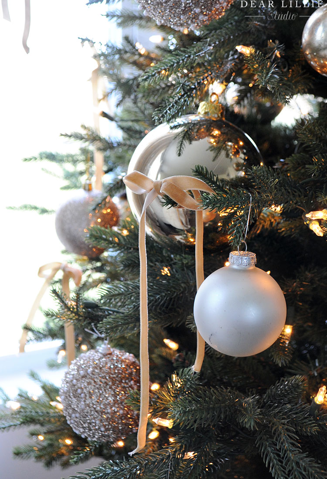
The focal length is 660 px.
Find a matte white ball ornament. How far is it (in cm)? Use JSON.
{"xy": [240, 307], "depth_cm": 45.8}
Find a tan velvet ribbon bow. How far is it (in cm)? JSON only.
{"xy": [184, 201], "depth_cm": 49.7}
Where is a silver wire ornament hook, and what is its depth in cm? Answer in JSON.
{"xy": [246, 226], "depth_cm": 47.5}
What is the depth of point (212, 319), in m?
0.468
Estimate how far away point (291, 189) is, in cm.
50.9
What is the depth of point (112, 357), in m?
0.607
